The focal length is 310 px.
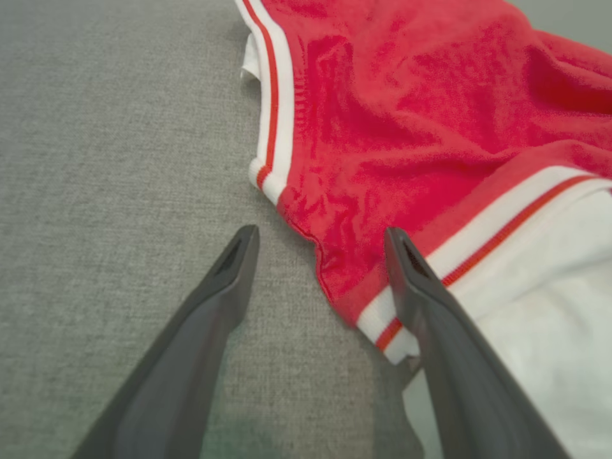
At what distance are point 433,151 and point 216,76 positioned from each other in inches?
4.71

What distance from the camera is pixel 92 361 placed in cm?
8.7

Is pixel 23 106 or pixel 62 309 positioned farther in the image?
pixel 23 106

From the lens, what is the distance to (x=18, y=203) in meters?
0.109

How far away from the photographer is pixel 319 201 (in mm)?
122

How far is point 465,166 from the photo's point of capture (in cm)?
13.0

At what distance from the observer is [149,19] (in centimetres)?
19.6

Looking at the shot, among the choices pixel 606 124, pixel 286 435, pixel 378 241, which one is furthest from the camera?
pixel 606 124

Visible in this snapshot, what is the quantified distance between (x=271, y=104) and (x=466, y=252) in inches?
4.12

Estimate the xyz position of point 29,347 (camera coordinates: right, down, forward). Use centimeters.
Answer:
(-7.9, 3.4, 8.7)

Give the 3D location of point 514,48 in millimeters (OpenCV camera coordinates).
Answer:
(100, -87, 142)

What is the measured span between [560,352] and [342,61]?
0.478 feet

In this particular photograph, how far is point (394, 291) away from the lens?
0.094 meters

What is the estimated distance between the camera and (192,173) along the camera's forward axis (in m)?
0.126

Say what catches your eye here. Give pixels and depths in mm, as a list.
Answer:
- garment (441,128): 134 mm
- striped hem (378,322): 94 mm

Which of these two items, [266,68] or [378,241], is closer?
[378,241]

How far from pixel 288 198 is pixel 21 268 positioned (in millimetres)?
90

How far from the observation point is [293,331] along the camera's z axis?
9.8 cm
